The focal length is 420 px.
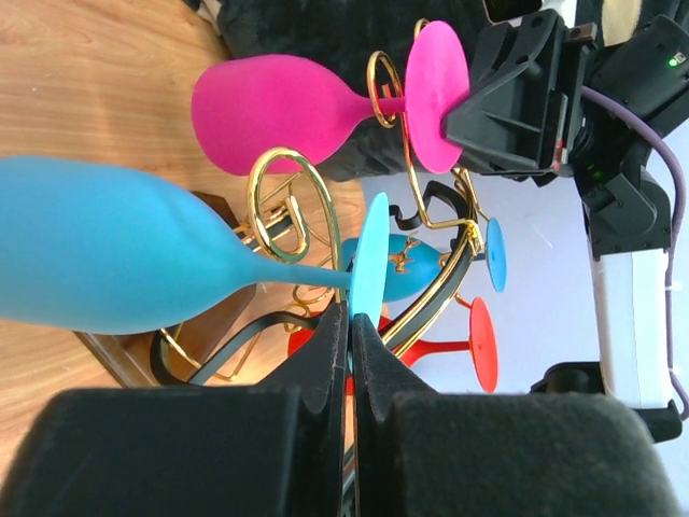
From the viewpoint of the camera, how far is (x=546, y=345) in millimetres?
831

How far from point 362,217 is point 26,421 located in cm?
63.4

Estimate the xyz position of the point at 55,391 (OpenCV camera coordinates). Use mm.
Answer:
(-215, 94, 301)

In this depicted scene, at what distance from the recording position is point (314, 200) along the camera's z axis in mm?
677

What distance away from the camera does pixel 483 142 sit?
0.250 m

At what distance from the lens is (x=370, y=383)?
0.264ft

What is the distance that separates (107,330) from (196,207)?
6.1 cm

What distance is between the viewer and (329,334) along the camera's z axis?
112 mm

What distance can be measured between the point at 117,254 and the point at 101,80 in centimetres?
30.0

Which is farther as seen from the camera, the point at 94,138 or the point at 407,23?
the point at 407,23

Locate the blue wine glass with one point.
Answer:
[118,259]

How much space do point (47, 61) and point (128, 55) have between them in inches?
3.32

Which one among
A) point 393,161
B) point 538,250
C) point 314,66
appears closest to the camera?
point 314,66

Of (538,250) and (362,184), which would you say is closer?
(538,250)

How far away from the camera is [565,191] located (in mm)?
754

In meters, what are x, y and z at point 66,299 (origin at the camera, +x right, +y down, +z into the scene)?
(-0.109, 0.014, 0.159)

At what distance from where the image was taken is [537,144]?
268 mm

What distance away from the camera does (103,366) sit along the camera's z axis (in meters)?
0.335
